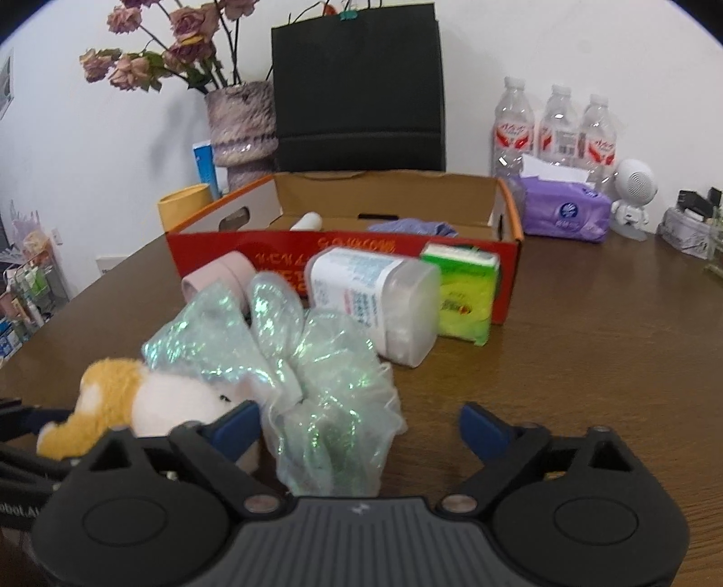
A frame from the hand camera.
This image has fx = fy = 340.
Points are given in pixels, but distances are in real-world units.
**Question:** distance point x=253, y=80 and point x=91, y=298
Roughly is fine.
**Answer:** 507 mm

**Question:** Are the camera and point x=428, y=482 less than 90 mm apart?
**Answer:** No

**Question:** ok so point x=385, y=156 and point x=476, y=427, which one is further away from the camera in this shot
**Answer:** Point x=385, y=156

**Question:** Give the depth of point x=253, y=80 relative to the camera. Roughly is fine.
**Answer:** 514 mm

